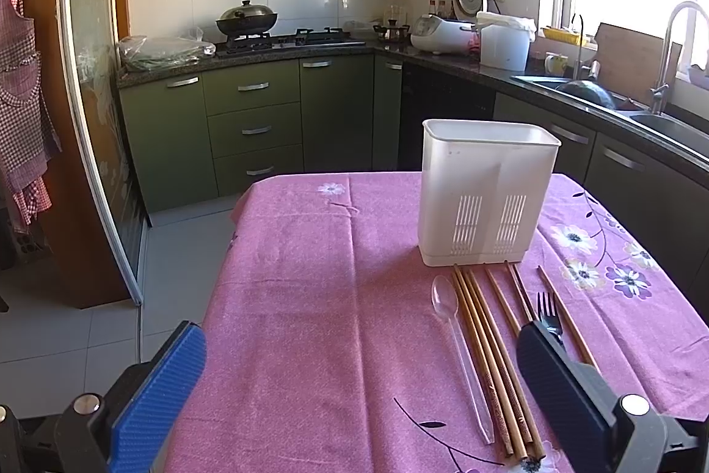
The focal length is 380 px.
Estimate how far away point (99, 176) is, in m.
1.038
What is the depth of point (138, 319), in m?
1.228
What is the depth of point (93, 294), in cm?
121.9
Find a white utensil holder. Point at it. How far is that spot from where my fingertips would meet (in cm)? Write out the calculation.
Where the fingertips would meet: pixel (359, 319), depth ≈ 13.1 cm
White utensil holder: pixel (483, 172), depth ≈ 35.7 cm
Ahead = object depth - fingertip depth = 35.7 - 13.1 = 22.6 cm
Right of the fingertips ≈ 12.3 cm
Down from the fingertips ≈ -8.3 cm
Distance = √(ahead² + right² + down²) = √(22.6² + 12.3² + (-8.3)²) = 27.0 cm
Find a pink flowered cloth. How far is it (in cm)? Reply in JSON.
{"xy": [331, 467], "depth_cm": 22.8}
